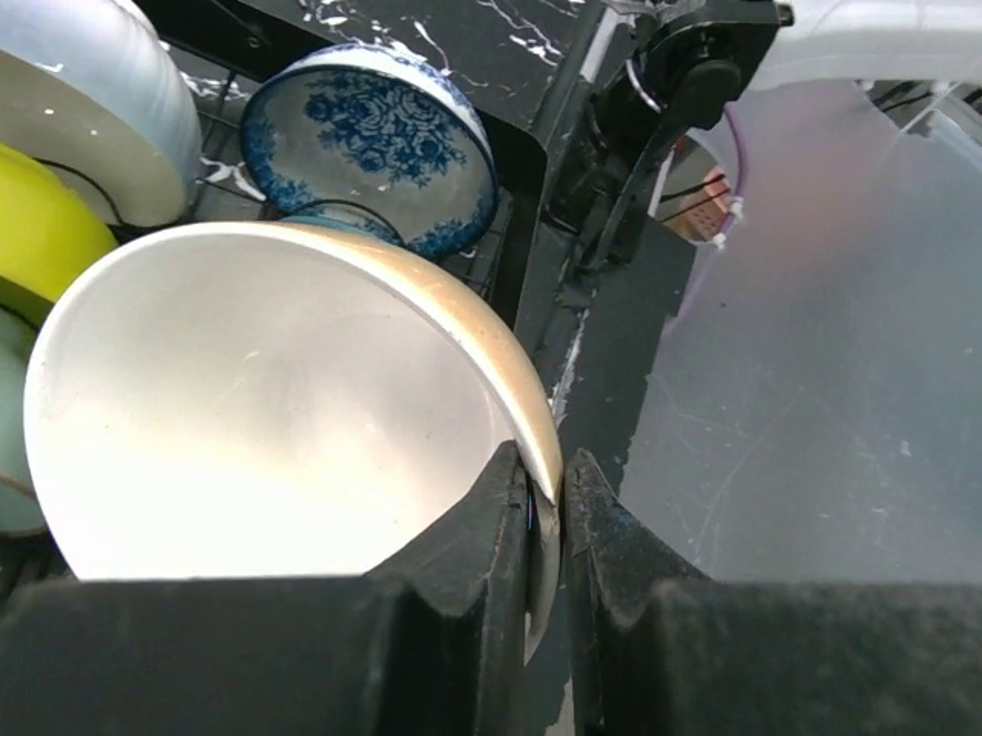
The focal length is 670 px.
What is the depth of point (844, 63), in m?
0.39
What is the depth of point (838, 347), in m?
0.52
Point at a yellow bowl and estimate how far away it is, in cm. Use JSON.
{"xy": [11, 230], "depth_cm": 20.3}
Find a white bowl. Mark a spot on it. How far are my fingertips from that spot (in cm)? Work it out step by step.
Where the fingertips would meet: at (546, 453), depth ~ 14.9 cm
White bowl: at (359, 126), depth ~ 33.6 cm
Forward = object depth - fingertip depth = 33.6 - 14.9 = 18.7 cm
Right of the fingertips ~ -9.8 cm
Down from the fingertips ~ -14.4 cm
Straight-line distance = sqrt(forward**2 + right**2 + down**2) = sqrt(18.7**2 + (-9.8)**2 + (-14.4)**2) = 25.6 cm
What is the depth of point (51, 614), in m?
0.03
